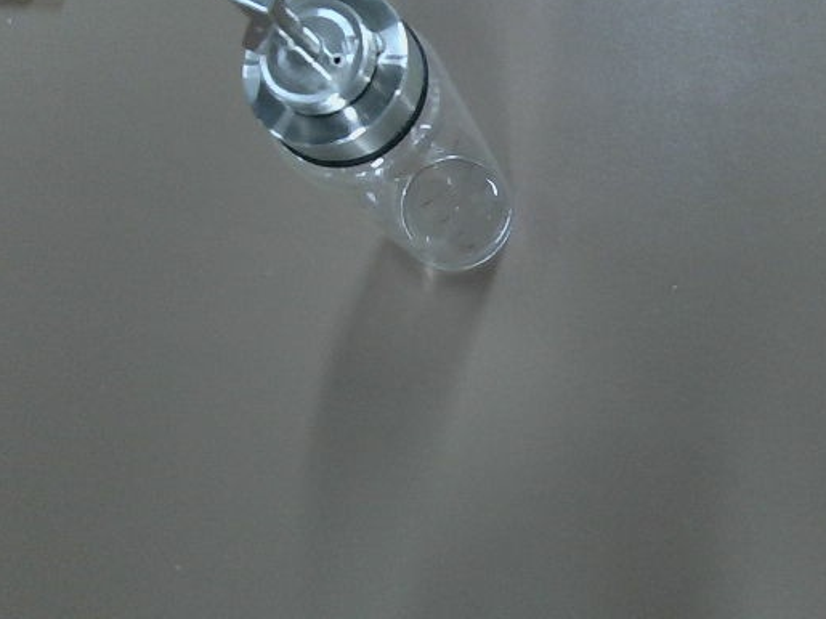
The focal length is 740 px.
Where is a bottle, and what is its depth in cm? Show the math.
Location: (358, 101)
Opposite edges: (282, 153), (432, 48)
Size in the image = √((432 − 282)² + (153 − 48)²) = 183 px
Actual size ≈ 5.5 cm
Distance from the camera = focal length × actual size / size in the image = 740 × 5.5 / 183 = 22.2 cm
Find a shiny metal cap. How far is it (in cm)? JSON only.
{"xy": [334, 64], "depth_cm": 20.4}
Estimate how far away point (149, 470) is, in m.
0.365
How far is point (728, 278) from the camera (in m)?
0.345
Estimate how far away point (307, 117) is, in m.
0.209
